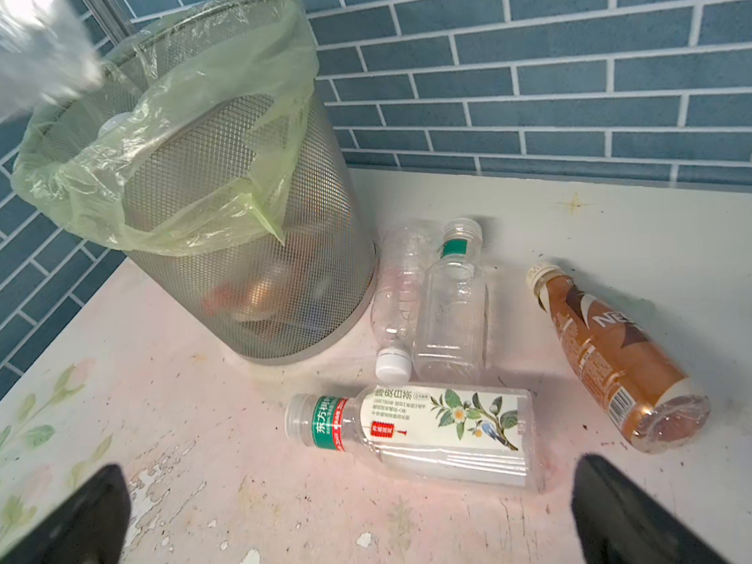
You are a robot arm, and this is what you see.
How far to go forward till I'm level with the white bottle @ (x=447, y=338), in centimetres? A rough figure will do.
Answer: The white bottle @ (x=447, y=338): 24 centimetres.
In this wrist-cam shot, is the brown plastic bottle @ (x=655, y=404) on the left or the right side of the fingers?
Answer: It's right for the brown plastic bottle @ (x=655, y=404).
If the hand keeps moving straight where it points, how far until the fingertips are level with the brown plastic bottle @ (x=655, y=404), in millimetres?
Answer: Close to 147 millimetres.
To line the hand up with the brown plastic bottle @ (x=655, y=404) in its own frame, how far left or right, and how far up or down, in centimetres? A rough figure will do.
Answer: Aligning the claw with the brown plastic bottle @ (x=655, y=404) in the tool frame takes 20 centimetres right and 14 centimetres down.
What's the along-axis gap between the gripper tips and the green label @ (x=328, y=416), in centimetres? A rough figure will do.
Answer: 21 centimetres in the pointing direction.
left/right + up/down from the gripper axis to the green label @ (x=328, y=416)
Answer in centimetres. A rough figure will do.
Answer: The sideways and vertical offset from the gripper's axis to the green label @ (x=328, y=416) is 1 centimetre left and 22 centimetres down.
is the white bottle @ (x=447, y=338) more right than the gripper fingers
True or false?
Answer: true
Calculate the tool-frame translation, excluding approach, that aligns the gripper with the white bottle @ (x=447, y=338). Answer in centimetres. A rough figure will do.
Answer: The alignment correction needed for the white bottle @ (x=447, y=338) in the gripper frame is 9 centimetres right and 17 centimetres down.
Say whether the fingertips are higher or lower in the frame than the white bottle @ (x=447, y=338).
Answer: The fingertips are lower in the frame.
